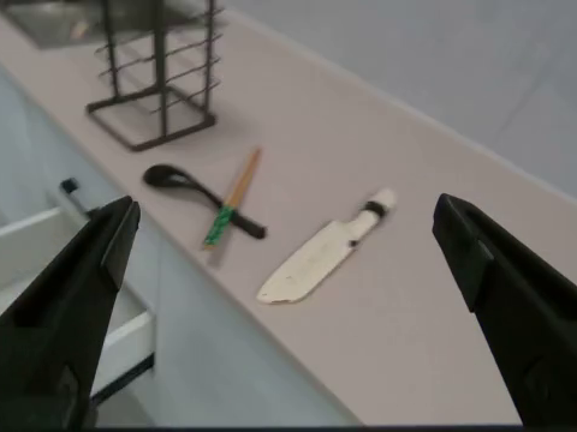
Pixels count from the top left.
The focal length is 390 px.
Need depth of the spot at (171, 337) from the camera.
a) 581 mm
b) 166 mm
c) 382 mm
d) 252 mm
a)
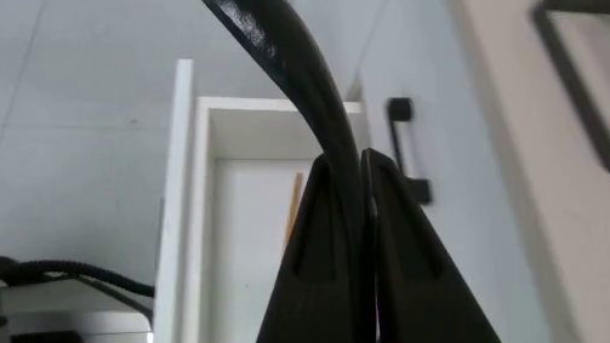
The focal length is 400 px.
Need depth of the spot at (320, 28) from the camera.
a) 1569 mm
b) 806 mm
b)
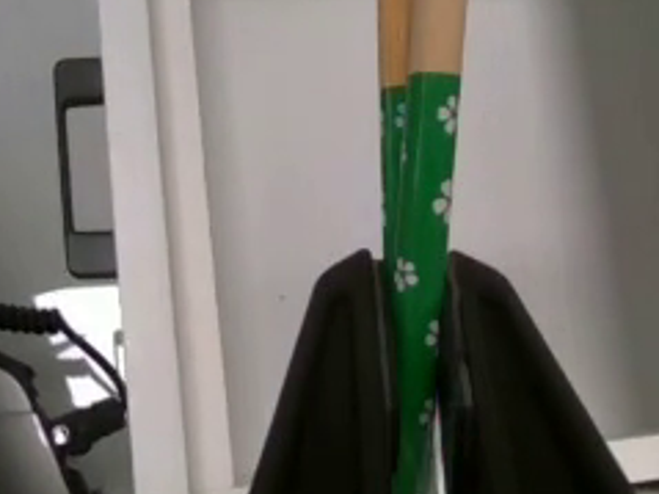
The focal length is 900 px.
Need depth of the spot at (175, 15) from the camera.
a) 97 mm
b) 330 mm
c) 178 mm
b)
